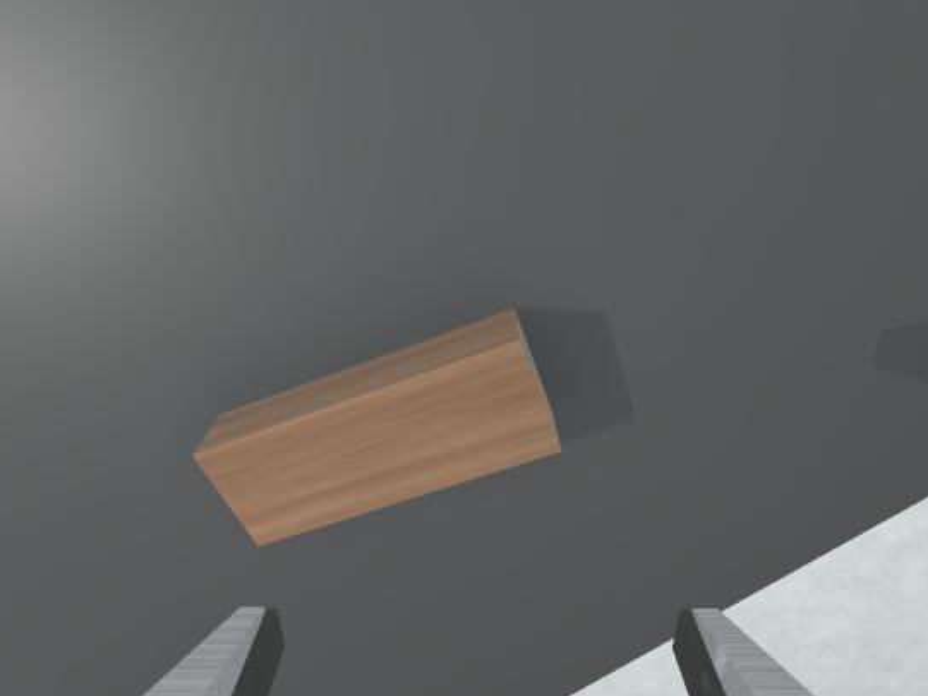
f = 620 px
I need to move sideways to line up with the surface at (765, 270), and the move is 4in right.
The block lies ahead of the gripper tips, along the gripper axis, by 4in.
The surface at (765, 270) lies ahead of the gripper tips, along the gripper axis, by 5in.
